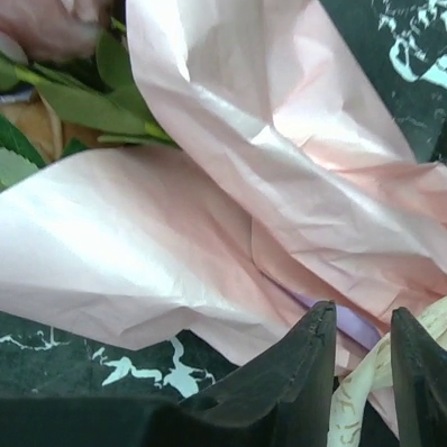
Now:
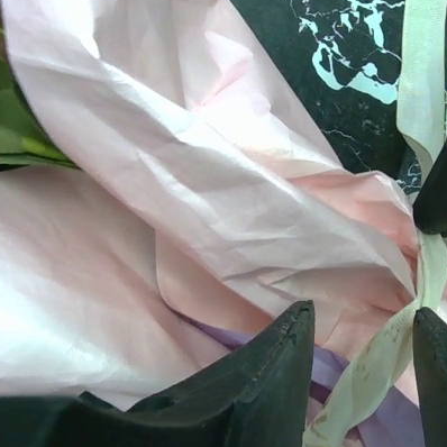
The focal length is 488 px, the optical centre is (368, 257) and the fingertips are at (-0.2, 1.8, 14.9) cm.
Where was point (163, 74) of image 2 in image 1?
[248, 83]
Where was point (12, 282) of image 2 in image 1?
[140, 224]
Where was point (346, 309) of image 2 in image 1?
[402, 288]
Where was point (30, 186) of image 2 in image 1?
[151, 158]
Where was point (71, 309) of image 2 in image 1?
[181, 249]
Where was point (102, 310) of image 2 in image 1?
[203, 253]
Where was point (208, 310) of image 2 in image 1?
[282, 272]
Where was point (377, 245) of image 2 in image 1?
[423, 237]
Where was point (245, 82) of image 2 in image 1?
[323, 82]
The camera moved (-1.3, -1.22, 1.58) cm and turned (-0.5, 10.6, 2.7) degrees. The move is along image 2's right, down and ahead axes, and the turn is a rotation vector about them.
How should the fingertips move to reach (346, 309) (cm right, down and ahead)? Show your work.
In image 1: (402, 288)
Lens distortion: small
Corrected for the turn = (402, 288) rotated by (0.5, -10.6, -2.7) degrees = (313, 284)
Parallax in x = 313 - 346 = -33 px
Pixels from centre = 313 - 368 = -55 px
Depth = (focal length × move right - pixels from centre × move ahead) / parallax = (488 × (-1.3) - (-55) × 1.58) / (-33) = (-634.4 - (-86.9)) / (-33) = -547.5 / (-33) = 16.6 cm
Right of the camera = (x - centre x) × depth / focal length = (346 - 368) × 16.6 / 488 = -0.7 cm
Down from the camera = (y - centre y) × depth / focal length = (309 - 257) × 16.6 / 488 = 1.8 cm
Offset = (right, down, depth) - fingertips = (-0.7, 1.8, 16.6) - (-0.2, 1.8, 14.9) = (-0.5, 0.0, 1.7) cm
Would the fingertips close on that exact spot? maybe
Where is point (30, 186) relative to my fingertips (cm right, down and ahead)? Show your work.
In image 1: (151, 158)
Lens distortion: small
Corrected for the turn = (151, 158) rotated by (0.5, -10.6, -2.7) degrees = (26, 156)
Parallax in y = 156 - 186 = -30 px
Pixels from centre = 156 - 257 = -101 px
Depth = (focal length × move down - pixels from centre × move ahead) / parallax = (488 × (-1.22) - (-101) × 1.58) / (-30) = (-595.36 - (-159.58)) / (-30) = -435.78 / (-30) = 14.5 cm
Right of the camera ≈ -10.2 cm
Down from the camera ≈ -2.1 cm
Offset = (right, down, depth) - fingertips = (-10.2, -2.1, 14.5) - (-0.2, 1.8, 14.9) = (-10.0, -3.9, -0.4) cm
Would the fingertips close on that exact spot? no
